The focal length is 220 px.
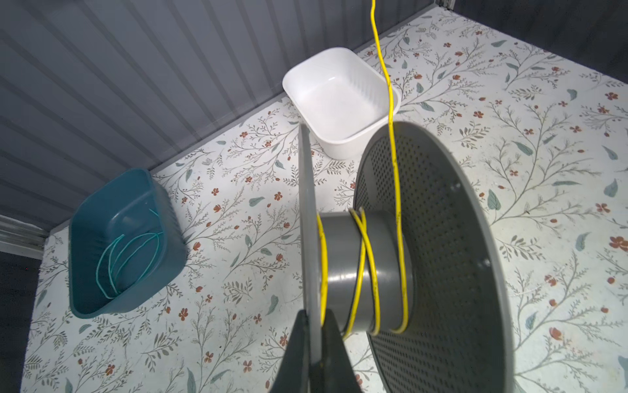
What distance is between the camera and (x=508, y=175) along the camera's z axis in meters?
0.346

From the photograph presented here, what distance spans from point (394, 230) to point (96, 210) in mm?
576

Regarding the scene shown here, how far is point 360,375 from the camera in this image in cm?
27.2

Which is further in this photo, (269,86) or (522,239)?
(269,86)

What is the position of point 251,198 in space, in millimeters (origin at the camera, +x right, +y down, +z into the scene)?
(-123, 3, 431)

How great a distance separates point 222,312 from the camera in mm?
343

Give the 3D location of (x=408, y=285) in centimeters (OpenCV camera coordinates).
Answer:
(5.5, 4.9, 13.0)

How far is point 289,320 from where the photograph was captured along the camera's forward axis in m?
0.318

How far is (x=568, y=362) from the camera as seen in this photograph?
0.240 m

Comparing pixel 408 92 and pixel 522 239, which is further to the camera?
pixel 408 92

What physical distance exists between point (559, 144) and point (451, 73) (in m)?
0.228

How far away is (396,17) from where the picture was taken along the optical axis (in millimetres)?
607

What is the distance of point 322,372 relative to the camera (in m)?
0.069

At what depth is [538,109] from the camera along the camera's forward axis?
1.266 feet

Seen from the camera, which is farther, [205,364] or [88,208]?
[88,208]

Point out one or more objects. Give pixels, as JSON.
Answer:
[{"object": "perforated flange", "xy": [442, 238]}]

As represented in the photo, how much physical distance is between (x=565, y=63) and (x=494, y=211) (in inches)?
13.51

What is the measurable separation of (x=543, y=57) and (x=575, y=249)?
0.372 meters
